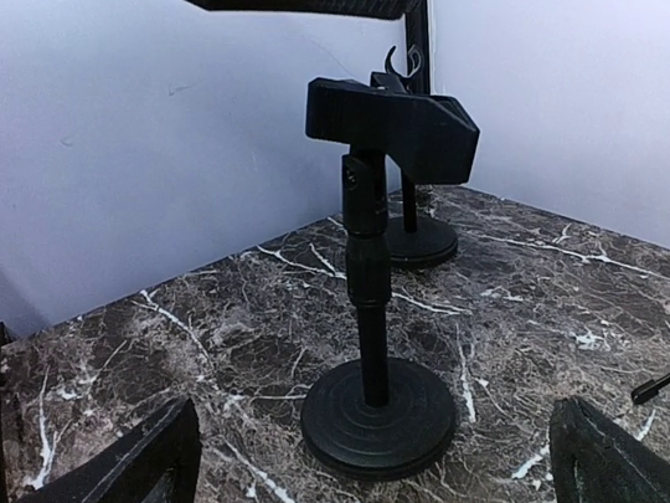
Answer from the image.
### What is the forward (approach-axis) distance from the jaw tips to the thin stand at 380,412?
Still 11.8 cm.

### what's the side-to-side gap from the fingers to the thin stand at 380,412
About 0.4 cm right.

